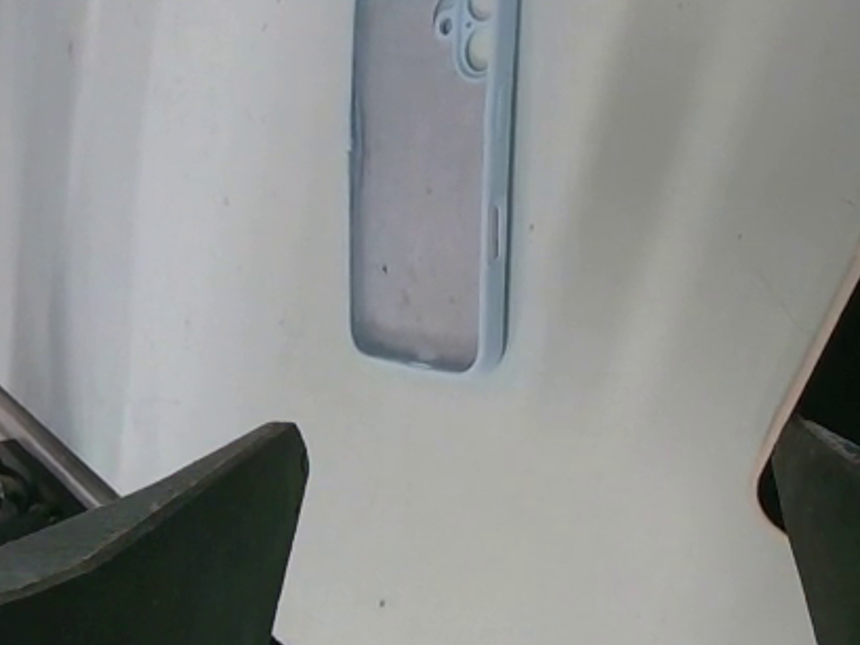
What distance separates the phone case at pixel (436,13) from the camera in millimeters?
That's 305mm.
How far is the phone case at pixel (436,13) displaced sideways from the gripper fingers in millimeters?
37mm left, roughly.
